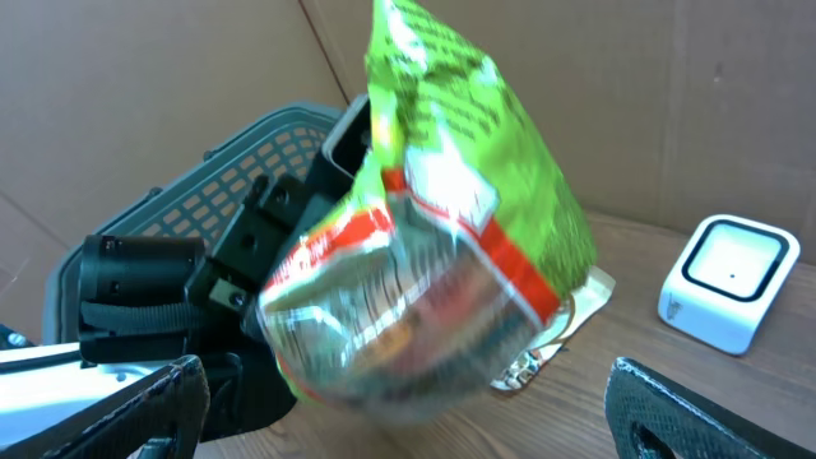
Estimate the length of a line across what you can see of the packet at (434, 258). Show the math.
True size ≈ 9.5 cm
Edge pixels: (374, 414), (503, 81)
Size in pixels = √((503 − 374)² + (414 − 81)²) = 357 px
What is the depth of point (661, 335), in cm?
48.1
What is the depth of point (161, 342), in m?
0.23
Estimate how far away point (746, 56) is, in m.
0.40
